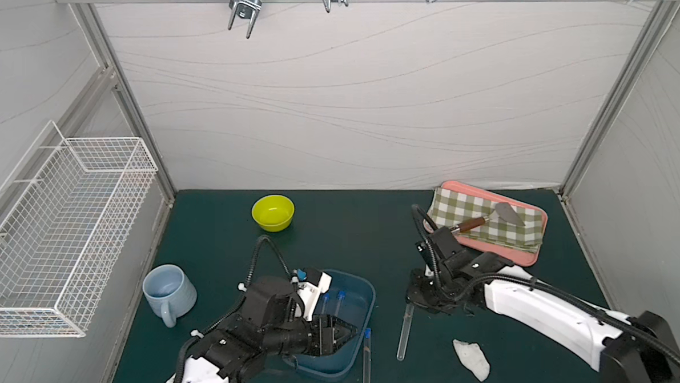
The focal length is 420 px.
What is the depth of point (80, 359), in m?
0.86
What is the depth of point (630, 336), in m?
0.49
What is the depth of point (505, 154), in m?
1.19
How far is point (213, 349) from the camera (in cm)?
57.1
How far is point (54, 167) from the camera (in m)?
0.74
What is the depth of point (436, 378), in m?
0.89
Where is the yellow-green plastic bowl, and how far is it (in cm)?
(272, 212), 115.1 cm
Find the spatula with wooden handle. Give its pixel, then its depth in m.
(505, 210), 1.186 m
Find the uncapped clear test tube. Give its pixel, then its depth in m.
(367, 356), 0.909 m
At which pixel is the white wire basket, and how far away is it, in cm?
(37, 261), 69.1 cm
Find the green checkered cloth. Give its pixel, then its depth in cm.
(458, 207), 119.9 cm
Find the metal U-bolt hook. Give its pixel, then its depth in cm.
(245, 3), 81.6 cm
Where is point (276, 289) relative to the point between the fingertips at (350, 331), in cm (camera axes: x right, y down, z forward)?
-11.0, -9.8, -14.4
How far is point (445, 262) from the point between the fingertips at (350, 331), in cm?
22.1
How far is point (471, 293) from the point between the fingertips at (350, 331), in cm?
24.5
